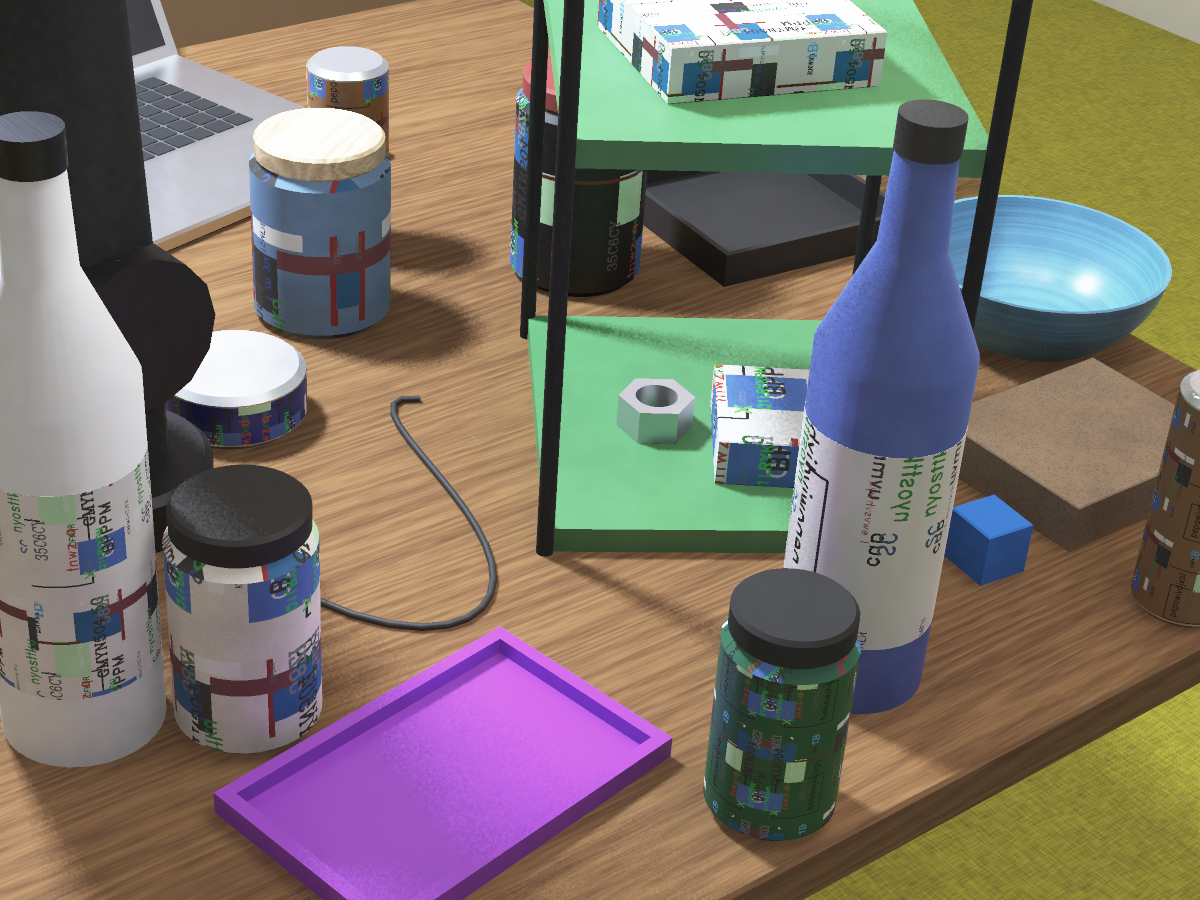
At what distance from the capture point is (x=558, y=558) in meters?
1.097

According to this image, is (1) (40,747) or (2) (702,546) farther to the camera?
(2) (702,546)

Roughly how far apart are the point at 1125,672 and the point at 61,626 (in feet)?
1.730

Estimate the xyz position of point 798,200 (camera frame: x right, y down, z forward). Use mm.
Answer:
(144, -182, 1484)

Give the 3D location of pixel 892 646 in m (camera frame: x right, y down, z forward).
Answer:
(0.141, 0.095, 0.982)

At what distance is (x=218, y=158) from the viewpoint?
4.808 feet

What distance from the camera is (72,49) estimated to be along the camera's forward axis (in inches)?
36.81

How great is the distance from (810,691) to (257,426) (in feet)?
1.389

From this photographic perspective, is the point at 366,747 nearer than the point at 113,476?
No

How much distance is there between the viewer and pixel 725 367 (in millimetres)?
1193

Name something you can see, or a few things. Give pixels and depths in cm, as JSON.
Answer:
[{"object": "can", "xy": [245, 390], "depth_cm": 115.6}, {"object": "box", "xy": [757, 424], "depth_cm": 114.1}]

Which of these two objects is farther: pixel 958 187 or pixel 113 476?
pixel 958 187

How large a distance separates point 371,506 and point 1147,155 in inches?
110.10

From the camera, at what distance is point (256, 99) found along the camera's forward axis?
1.558m

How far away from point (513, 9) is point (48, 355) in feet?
3.358

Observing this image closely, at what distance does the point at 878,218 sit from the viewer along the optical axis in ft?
4.657

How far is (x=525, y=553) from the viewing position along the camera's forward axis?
109.9cm

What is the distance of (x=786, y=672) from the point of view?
86.7 centimetres
